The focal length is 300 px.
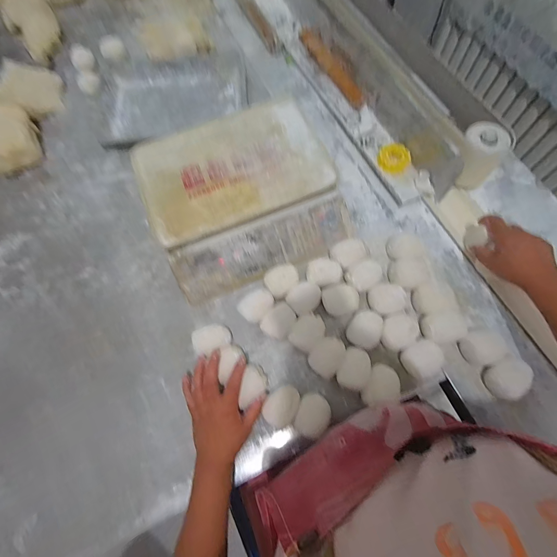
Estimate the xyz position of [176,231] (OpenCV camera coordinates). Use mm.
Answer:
(-172, -79, 508)

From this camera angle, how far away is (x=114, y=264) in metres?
0.606

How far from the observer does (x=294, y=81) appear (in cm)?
75.8

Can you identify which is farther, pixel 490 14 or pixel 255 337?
pixel 490 14

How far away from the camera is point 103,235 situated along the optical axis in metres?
0.634

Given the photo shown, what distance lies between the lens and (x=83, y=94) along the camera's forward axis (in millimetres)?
759

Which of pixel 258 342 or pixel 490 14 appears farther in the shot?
pixel 490 14

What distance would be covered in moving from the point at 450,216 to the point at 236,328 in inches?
18.41

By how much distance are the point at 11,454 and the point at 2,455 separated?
0.048ft

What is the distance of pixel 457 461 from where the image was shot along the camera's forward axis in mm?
275

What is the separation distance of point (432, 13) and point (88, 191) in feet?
5.721

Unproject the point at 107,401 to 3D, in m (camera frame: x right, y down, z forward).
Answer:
(-0.299, 0.214, 0.527)

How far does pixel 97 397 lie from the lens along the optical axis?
1.739 feet

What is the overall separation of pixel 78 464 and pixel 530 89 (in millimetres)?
1688

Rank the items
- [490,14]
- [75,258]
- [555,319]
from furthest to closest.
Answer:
[490,14] > [75,258] > [555,319]

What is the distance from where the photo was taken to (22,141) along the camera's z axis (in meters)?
0.654

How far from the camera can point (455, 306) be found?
1.724 feet

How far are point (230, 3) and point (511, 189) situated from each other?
35.96 inches

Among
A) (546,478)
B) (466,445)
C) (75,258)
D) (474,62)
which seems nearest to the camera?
(546,478)

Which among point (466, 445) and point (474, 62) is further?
point (474, 62)

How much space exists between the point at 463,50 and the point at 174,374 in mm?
1653

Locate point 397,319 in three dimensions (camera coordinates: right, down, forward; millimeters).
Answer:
(198, 69, 502)

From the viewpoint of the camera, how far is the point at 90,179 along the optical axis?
68.3 centimetres
